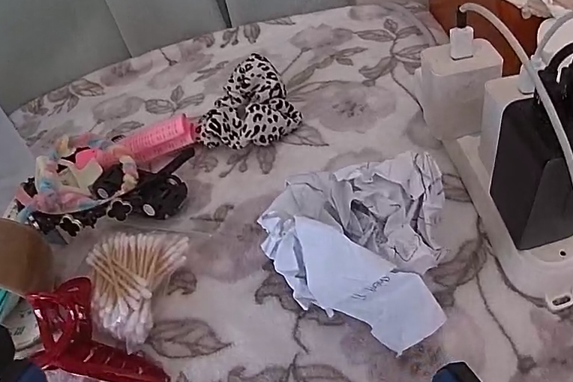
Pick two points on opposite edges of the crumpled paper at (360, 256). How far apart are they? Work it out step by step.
Actual span ≈ 8.7 cm
Endpoints: (342, 168), (377, 339)
Span in pixels = √((377 − 342)² + (339 − 168)²) = 175 px
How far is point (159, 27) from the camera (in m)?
0.454
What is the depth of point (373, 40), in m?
0.392
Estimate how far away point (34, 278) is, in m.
0.279
